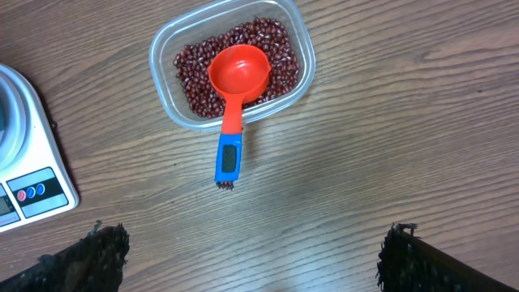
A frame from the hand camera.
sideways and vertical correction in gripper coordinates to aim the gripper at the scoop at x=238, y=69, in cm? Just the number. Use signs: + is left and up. (2.2, 2.5)
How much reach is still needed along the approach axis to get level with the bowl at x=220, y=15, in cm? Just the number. 22.5
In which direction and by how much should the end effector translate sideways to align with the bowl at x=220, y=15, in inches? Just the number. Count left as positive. 1.5
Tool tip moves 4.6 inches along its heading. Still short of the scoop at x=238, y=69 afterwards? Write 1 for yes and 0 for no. 1
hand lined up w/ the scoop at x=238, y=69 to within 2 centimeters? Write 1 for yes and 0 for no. 0
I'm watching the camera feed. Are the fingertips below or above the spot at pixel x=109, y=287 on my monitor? above
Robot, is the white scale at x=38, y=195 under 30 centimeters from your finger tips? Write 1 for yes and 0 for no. 0
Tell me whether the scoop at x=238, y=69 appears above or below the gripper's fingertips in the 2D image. above
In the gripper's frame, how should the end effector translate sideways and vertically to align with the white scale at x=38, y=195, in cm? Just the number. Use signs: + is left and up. (28.9, -13.1)
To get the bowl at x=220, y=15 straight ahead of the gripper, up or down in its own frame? up
